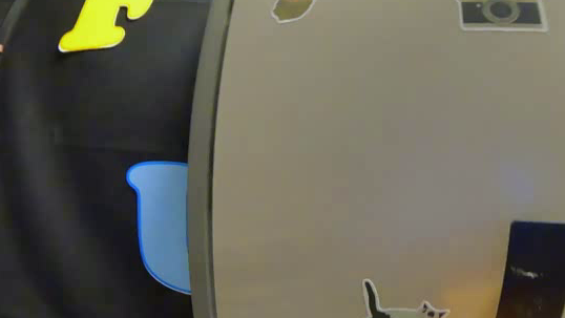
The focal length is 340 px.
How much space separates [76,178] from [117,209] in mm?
125

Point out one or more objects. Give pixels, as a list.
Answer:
- black handle (532,294)

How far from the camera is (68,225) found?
61.4 cm

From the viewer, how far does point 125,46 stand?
66.7 cm

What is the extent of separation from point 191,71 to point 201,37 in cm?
9.7

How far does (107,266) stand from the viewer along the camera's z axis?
61.6cm

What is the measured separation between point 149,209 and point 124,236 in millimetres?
91

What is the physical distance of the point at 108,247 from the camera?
0.621 meters

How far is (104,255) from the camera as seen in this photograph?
0.618m

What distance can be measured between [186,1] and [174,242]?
61.1 cm

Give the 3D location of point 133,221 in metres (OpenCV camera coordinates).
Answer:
(-0.310, 0.139, 0.634)

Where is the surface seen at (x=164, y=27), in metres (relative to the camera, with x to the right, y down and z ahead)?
(-0.278, -0.340, 0.681)

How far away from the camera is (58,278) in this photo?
592 mm

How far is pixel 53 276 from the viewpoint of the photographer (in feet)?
1.936

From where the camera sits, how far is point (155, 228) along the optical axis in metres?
0.629
